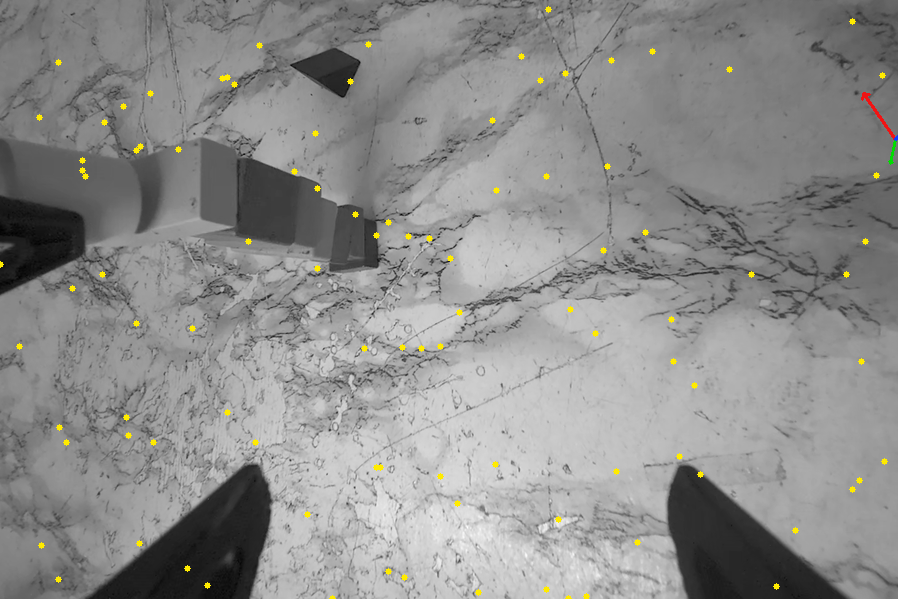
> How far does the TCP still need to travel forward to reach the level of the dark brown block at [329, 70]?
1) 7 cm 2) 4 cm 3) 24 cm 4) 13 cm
3) 24 cm
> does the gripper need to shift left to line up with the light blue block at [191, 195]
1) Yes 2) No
1) Yes
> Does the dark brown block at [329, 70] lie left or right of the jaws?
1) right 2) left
2) left
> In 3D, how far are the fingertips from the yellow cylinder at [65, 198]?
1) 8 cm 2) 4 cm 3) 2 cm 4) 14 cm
4) 14 cm
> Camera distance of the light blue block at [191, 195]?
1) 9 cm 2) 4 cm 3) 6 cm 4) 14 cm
4) 14 cm
